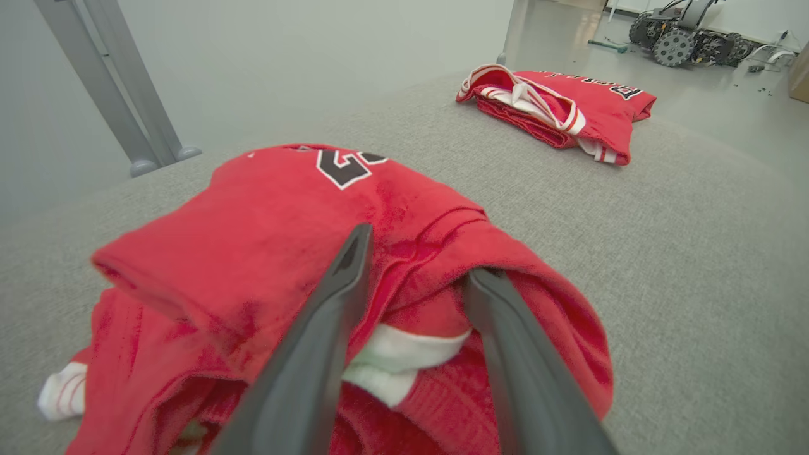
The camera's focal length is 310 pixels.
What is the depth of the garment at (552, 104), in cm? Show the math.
Physical size ≈ 17.9 cm
Opposite edges: (467, 77), (631, 129)
Size in the image = √((631 - 467)² + (129 - 77)²) = 172 px
Depth = focal length · physical size / size in the image = 310 · 17.9 / 172 = 32.3 cm
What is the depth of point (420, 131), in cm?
33.0
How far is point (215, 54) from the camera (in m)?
0.479
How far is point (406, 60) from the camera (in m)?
0.754
